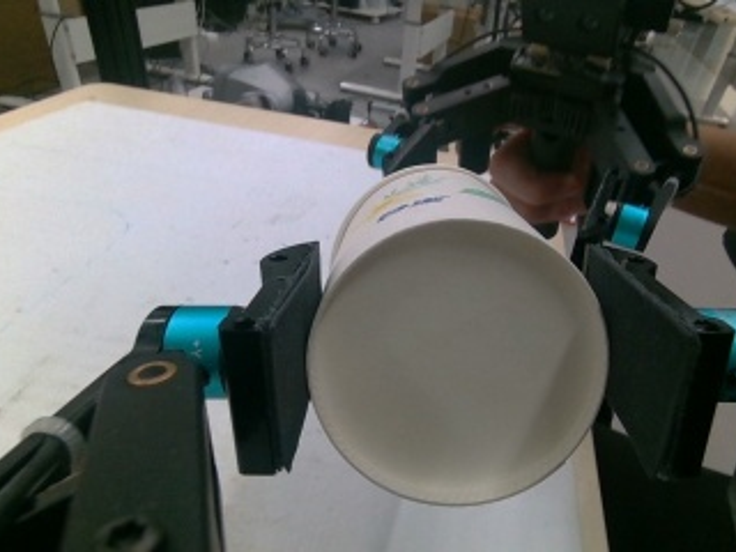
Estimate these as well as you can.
Compared with the cup at (454,355), is pixel (610,221) farther from the camera?
Yes.
Compared with pixel (14,396), is pixel (178,42) farther from the camera?
Yes.
Compared with pixel (431,143), is pixel (357,247) farther from the camera?
No.
Compared with pixel (732,109), is pixel (488,424) farther from the camera?
No.
So how far is pixel (488,424) from the cup at (454,355), in mm? No need to be exact.
14 mm.
